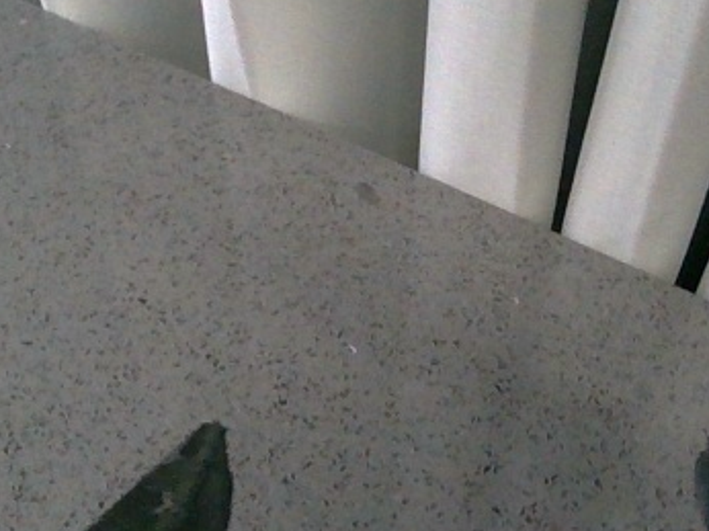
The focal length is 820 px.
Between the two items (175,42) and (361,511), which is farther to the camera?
(175,42)

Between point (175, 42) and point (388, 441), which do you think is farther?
point (175, 42)

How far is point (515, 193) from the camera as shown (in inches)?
13.53

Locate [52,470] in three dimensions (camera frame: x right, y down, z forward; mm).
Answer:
(-95, 65, 261)

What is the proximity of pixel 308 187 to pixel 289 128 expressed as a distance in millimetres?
45

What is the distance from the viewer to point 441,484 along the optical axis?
0.255 m

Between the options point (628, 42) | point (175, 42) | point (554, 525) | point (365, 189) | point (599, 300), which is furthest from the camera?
point (175, 42)

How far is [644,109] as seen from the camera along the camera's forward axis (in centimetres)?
27.3

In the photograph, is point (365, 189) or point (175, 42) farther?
point (175, 42)

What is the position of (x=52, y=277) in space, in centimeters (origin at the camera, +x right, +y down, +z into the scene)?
(-11.8, 0.5, 32.3)

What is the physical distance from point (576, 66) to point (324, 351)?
14.0 cm

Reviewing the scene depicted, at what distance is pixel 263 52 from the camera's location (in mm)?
389

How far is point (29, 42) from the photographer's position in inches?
17.82

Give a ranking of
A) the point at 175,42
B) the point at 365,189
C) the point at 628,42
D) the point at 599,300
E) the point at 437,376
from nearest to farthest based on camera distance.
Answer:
the point at 628,42, the point at 437,376, the point at 599,300, the point at 365,189, the point at 175,42

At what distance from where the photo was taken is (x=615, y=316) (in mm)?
307

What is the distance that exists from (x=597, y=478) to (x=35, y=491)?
0.577 ft

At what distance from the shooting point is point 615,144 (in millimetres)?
295

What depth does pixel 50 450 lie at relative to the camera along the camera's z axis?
0.266 m

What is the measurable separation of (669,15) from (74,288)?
23.2 cm

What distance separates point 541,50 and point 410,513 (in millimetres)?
165

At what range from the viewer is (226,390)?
0.282 m

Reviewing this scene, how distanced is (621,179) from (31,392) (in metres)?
0.225

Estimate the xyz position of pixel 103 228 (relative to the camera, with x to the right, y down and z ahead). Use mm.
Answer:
(-104, -15, 343)
